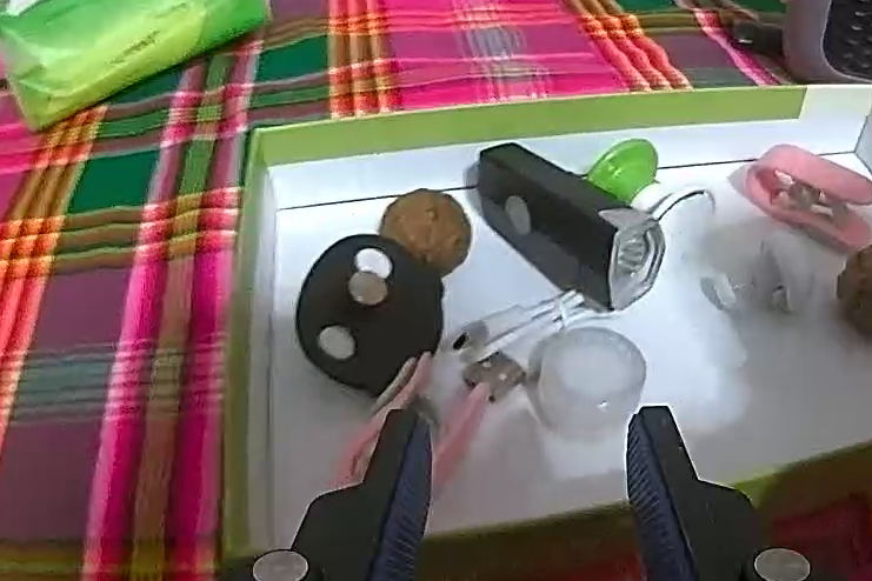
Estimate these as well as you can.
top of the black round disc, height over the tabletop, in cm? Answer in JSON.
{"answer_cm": 2.6}
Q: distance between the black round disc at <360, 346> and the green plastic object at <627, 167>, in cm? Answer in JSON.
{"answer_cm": 10.1}
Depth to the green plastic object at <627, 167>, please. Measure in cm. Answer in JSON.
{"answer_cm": 22.8}
